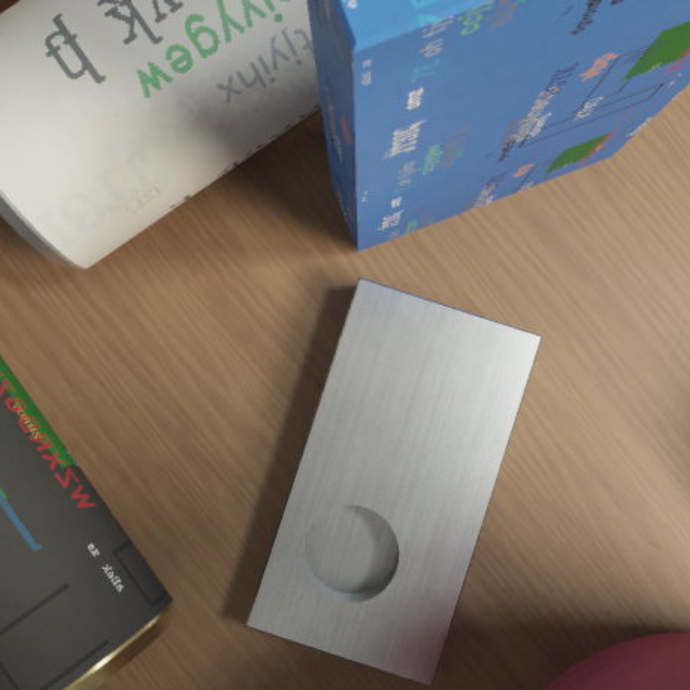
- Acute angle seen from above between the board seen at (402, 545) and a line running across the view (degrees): 72
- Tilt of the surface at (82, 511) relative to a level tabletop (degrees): 70
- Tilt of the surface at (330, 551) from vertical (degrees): 90
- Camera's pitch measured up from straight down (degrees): 3
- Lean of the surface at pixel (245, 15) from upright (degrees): 63
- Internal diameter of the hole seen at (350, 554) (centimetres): 2.8
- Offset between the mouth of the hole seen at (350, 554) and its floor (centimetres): 1.3
